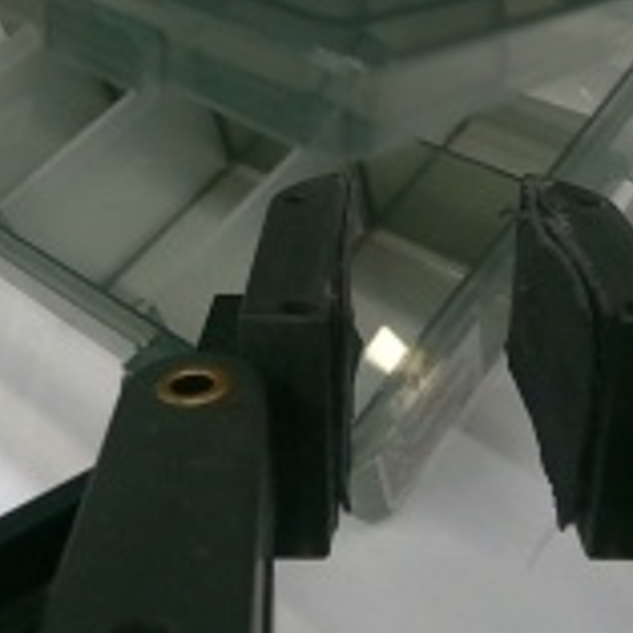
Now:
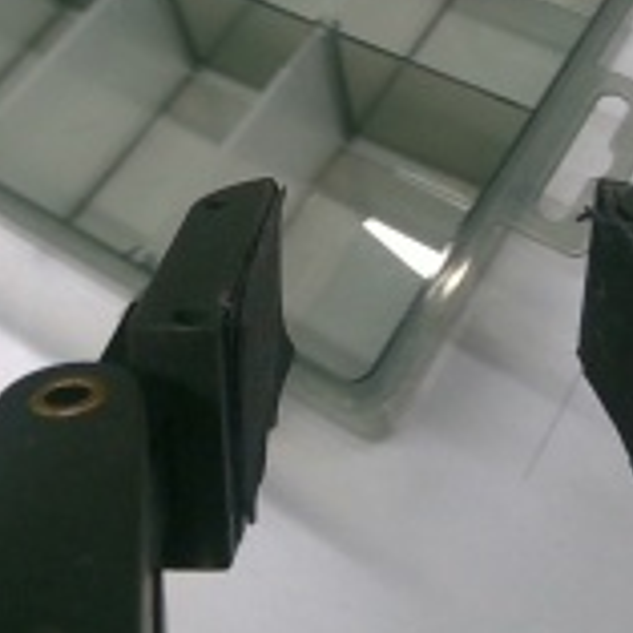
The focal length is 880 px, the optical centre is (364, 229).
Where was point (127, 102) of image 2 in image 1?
[162, 189]
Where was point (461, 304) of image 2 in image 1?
[467, 387]
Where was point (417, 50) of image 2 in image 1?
[443, 151]
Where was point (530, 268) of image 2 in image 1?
hidden
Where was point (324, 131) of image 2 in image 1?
hidden
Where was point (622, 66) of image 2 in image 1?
out of view
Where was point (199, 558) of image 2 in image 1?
on the gripper
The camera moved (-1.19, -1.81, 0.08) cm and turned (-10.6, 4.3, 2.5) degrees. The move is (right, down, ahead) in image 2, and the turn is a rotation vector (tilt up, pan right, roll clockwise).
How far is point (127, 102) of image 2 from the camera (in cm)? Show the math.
In image 1: (162, 189)
Lens distortion: small
Corrected for the turn = (162, 189) rotated by (10.6, -4.3, -2.5) degrees = (80, 31)
Disparity in y = 31 − 102 = -71 px
Pixels from centre = 31 − 229 = -198 px
Depth = (focal length × move down − pixels from centre × move ahead) ÷ disparity = (880 × (-1.81) − (-198) × 0.08) ÷ (-71) = (-1592.8 − (-15.84)) ÷ (-71) = -1576.96 ÷ (-71) = 22.2 cm
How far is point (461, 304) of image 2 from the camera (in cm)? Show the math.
In image 1: (467, 387)
Lens distortion: small
Corrected for the turn = (467, 387) rotated by (10.6, -4.3, -2.5) degrees = (402, 219)
Disparity in y = 219 − 304 = -85 px
Pixels from centre = 219 − 229 = -10 px
Depth = (focal length × move down − pixels from centre × move ahead) ÷ disparity = (880 × (-1.81) − (-10) × 0.08) ÷ (-85) = (-1592.8 − (-0.8)) ÷ (-85) = -1592 ÷ (-85) = 18.7 cm
